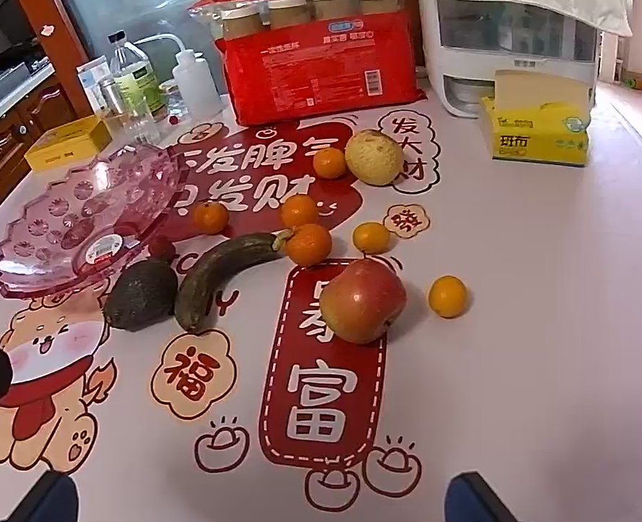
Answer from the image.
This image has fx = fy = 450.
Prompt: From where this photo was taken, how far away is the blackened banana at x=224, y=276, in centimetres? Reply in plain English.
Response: From where the picture was taken, the blackened banana at x=224, y=276 is about 43.4cm away.

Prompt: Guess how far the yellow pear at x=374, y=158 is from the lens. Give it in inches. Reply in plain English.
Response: In this image, the depth of the yellow pear at x=374, y=158 is roughly 19.1in.

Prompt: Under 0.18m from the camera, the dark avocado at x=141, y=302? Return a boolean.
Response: false

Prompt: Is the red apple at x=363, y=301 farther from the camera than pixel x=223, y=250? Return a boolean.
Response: false

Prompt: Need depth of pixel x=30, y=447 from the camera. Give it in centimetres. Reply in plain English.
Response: The depth of pixel x=30, y=447 is 32.5cm.

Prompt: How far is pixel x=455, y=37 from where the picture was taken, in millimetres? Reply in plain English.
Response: The z-distance from the camera to pixel x=455, y=37 is 530mm.

